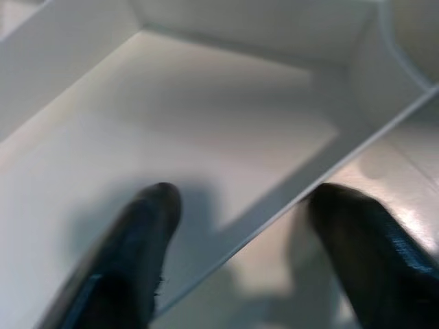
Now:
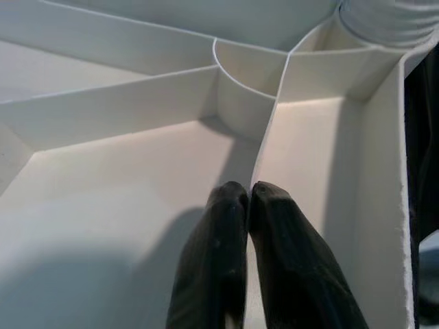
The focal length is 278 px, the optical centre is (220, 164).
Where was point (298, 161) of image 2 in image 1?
out of view
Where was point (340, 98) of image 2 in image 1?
out of view
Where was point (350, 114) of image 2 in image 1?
out of view
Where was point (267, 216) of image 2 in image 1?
on the gripper
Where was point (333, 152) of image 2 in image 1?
out of view
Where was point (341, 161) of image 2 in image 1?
out of view
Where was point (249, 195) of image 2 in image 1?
on the gripper
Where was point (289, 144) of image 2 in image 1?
out of view
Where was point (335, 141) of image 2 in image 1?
out of view
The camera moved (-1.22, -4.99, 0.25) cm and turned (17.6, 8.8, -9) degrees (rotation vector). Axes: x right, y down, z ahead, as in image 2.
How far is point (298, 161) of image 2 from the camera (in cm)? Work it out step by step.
Same point in image 1: out of view, so can't triangulate
Depth ≈ 14.8 cm
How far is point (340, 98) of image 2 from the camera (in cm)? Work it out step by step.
Same point in image 1: out of view, so can't triangulate
Depth ≈ 16.7 cm
